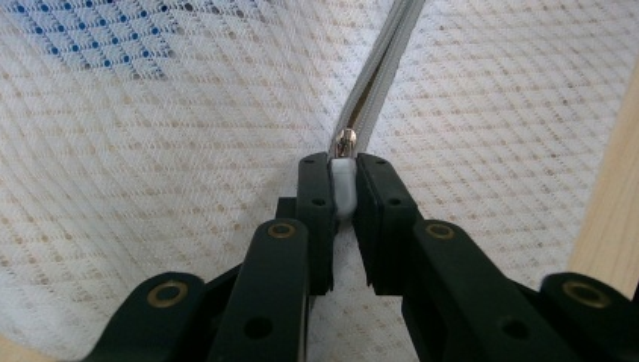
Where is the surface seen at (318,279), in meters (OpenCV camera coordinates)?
(0.000, 0.023, 0.077)

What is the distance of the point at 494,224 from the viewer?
12.8cm

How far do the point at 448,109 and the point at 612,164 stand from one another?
2.83 inches

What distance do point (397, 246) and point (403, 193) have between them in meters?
0.013

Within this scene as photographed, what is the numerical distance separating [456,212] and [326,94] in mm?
68

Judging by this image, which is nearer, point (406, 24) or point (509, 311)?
point (509, 311)

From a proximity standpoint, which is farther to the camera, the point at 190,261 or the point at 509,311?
the point at 190,261

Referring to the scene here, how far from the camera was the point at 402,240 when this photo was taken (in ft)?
0.252

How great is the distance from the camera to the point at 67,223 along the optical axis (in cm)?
10.8

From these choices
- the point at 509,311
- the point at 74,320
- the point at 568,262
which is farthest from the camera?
the point at 568,262

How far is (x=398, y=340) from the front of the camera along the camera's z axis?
120 millimetres

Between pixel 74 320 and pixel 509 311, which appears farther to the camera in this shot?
pixel 74 320

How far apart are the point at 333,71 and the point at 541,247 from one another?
0.107 m

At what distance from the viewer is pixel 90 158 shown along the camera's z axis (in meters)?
0.110

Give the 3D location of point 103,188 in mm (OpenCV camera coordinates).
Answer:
(-73, 3, 110)

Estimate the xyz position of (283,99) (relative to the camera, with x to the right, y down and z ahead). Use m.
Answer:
(-0.013, -0.030, 0.121)

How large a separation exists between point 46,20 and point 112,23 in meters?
0.021

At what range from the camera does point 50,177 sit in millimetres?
108

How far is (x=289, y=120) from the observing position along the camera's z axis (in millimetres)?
122

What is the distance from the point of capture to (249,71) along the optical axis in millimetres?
116

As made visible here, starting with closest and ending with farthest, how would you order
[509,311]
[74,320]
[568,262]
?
[509,311] < [74,320] < [568,262]

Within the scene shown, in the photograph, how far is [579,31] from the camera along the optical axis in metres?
0.135

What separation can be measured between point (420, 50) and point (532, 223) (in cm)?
8.2
